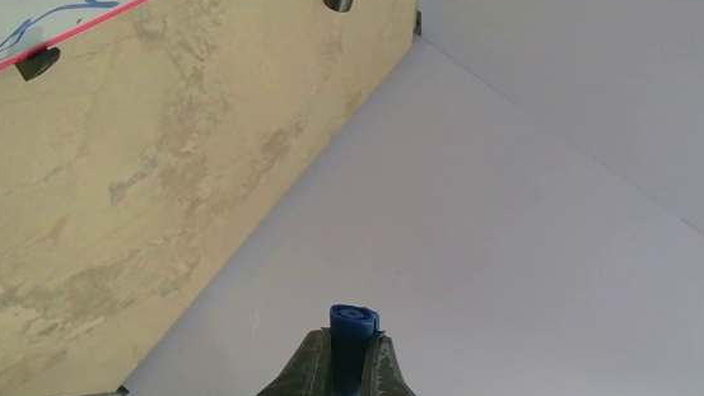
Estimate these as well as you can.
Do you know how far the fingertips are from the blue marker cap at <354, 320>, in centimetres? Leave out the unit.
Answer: 1.9
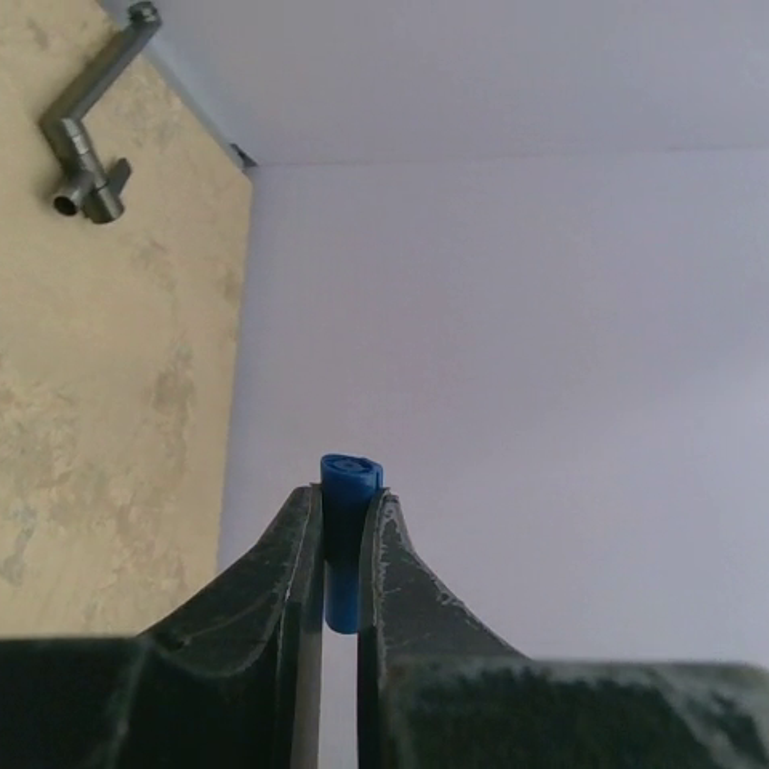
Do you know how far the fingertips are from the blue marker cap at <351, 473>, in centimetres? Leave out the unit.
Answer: 1.8
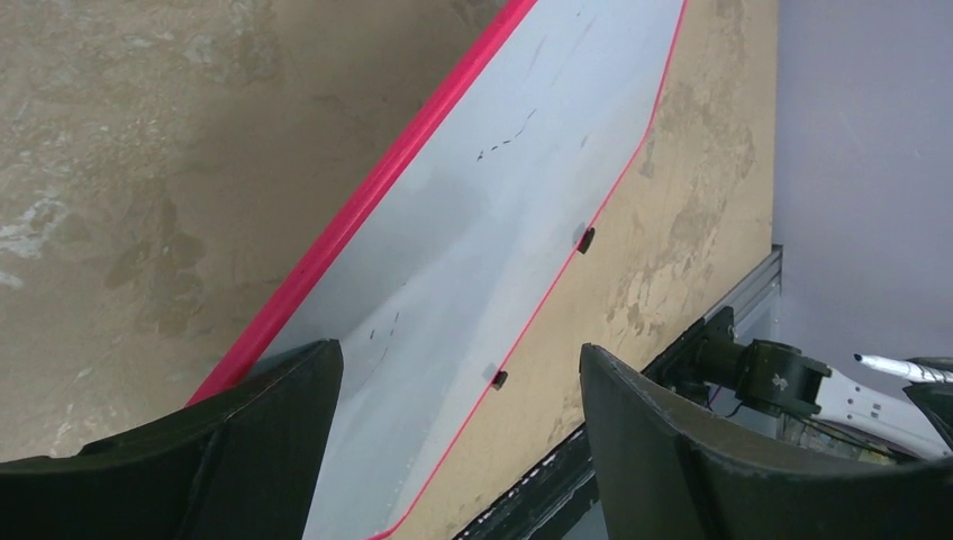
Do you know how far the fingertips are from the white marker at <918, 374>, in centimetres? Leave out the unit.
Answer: 28.6
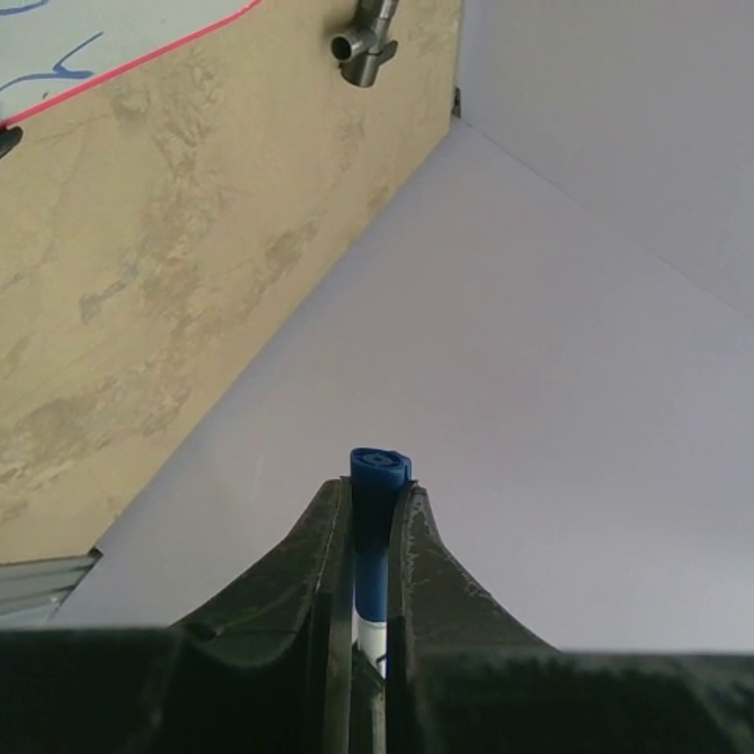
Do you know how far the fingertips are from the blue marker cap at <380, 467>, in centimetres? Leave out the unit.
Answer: 1.9
